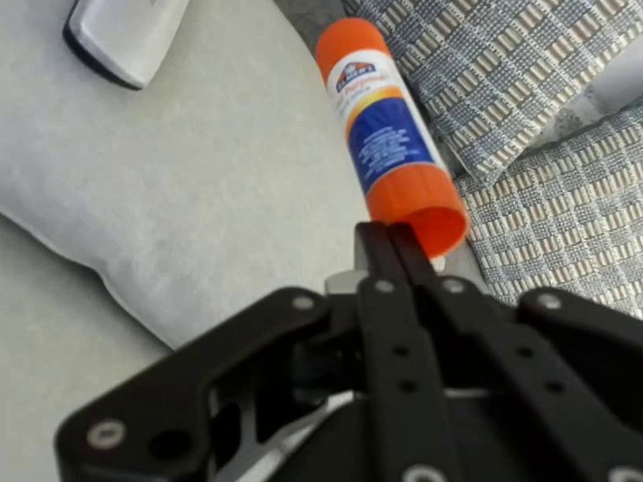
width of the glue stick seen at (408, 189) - 2.5 cm.
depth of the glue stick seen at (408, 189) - 16.7 cm.
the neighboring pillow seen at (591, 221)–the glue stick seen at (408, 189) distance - 105.8 cm.
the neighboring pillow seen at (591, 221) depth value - 107.7 cm.
